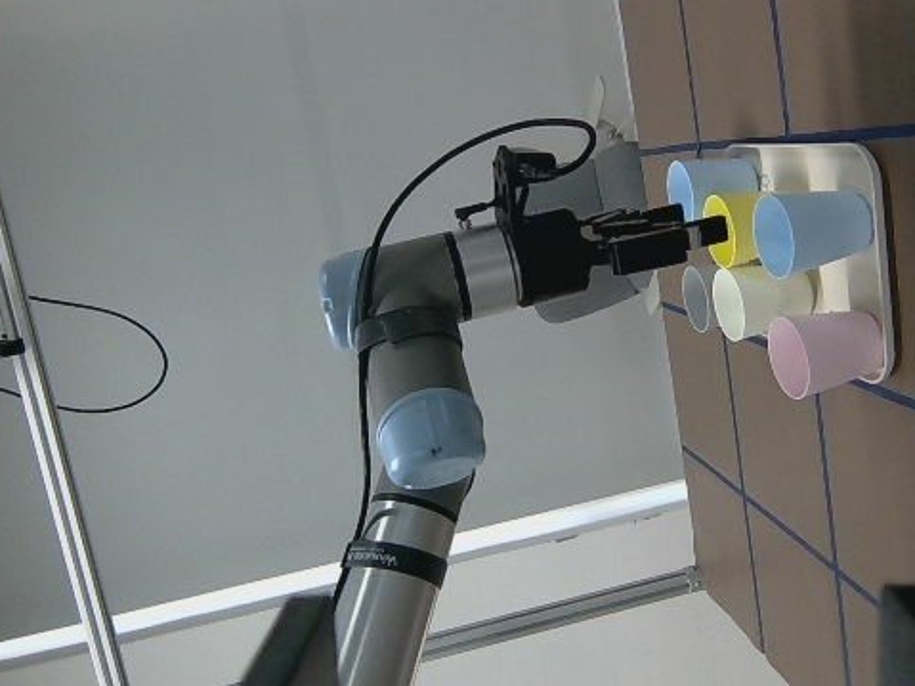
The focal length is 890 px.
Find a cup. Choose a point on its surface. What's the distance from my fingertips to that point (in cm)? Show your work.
Where the fingertips would meet: pixel (602, 610), depth ≈ 16.0 cm
Cup: pixel (824, 352), depth ≈ 78.3 cm
Ahead = object depth - fingertip depth = 78.3 - 16.0 = 62.3 cm
Right of the fingertips ≈ 24.1 cm
Down from the fingertips ≈ -0.3 cm
Total distance = √(ahead² + right² + down²) = √(62.3² + 24.1² + (-0.3)²) = 66.8 cm
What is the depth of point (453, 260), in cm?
67.8
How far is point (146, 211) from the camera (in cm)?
191.7
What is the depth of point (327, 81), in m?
1.953
